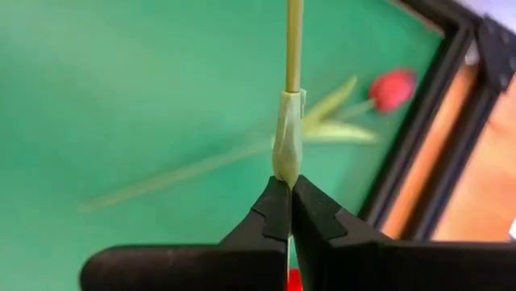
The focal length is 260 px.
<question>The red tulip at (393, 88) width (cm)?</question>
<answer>Looks like 3.4 cm.</answer>
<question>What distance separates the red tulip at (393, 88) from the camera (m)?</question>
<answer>Somewhere near 0.265 m.</answer>
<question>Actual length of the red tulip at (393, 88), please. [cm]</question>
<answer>Best guess, 5.2 cm.</answer>
